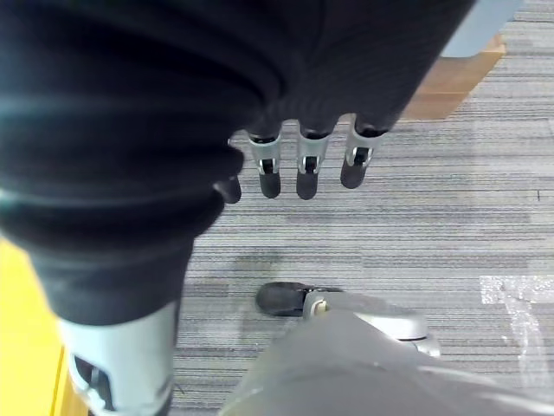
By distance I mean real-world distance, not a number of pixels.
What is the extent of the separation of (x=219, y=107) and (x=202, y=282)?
54.6 centimetres

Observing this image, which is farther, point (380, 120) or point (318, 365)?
point (318, 365)

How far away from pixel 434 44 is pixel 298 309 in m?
0.517

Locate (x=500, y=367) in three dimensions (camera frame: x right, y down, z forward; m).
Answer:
(0.445, 0.274, 0.511)

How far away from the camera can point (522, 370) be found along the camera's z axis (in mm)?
508

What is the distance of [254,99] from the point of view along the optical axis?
68 mm

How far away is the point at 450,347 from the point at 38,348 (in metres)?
0.667

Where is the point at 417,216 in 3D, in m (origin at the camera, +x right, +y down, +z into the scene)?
(0.332, -0.012, 0.594)

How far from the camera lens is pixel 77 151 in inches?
1.79

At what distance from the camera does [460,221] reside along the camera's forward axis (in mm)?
587

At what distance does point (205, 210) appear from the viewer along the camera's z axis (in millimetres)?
69

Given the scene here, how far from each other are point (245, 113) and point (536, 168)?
2.683 feet

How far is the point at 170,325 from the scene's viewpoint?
0.107 metres

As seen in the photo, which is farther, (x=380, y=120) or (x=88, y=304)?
(x=380, y=120)

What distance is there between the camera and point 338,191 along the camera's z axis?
2.023 feet

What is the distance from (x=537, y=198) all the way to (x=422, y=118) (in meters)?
0.298

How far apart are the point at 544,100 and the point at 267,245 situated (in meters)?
0.742

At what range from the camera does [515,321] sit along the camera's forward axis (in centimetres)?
53.0

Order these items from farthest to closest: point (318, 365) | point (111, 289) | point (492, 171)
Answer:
point (492, 171) → point (318, 365) → point (111, 289)

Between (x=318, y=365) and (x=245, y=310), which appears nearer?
(x=318, y=365)

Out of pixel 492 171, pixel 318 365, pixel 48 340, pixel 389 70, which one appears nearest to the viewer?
pixel 389 70

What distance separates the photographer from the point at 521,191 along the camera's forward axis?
0.595 meters

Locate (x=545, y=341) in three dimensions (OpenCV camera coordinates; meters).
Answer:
(0.542, 0.232, 0.518)
